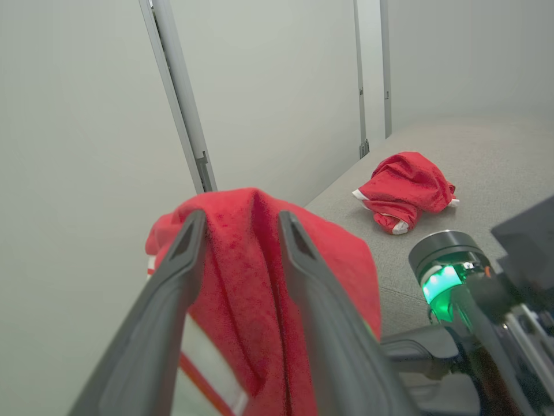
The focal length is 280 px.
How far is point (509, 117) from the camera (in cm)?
88.1
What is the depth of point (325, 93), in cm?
118.8
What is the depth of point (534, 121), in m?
0.811
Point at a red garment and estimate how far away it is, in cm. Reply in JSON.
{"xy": [408, 189], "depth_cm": 46.3}
